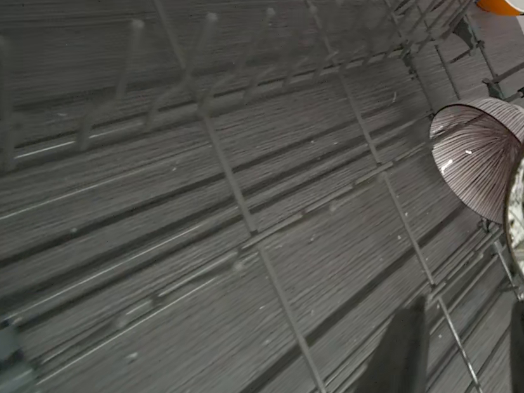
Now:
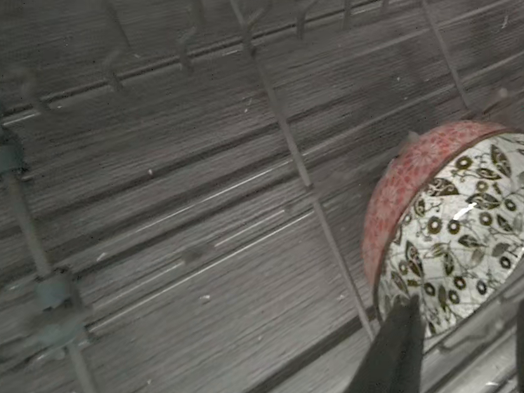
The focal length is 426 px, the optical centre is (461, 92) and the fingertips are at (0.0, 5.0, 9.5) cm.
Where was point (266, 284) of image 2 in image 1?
[194, 336]
